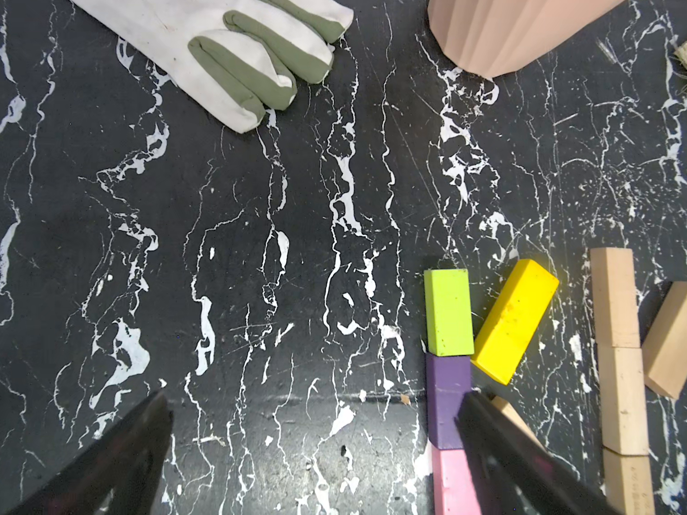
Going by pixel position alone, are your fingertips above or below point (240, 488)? above
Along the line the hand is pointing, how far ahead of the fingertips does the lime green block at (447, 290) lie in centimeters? 12.8cm
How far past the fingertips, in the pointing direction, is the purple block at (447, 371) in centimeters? 9.7cm
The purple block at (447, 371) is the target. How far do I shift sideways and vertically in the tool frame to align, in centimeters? right by 9.5cm; down by 9.6cm
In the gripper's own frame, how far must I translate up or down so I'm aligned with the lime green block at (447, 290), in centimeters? down by 5.0cm
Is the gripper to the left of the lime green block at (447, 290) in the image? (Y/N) Y
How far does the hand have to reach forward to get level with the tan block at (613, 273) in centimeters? 14.8cm
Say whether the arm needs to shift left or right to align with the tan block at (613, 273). right
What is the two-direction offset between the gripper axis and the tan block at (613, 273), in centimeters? right by 24.2cm; down by 4.8cm
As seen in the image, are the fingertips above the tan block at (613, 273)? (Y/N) N
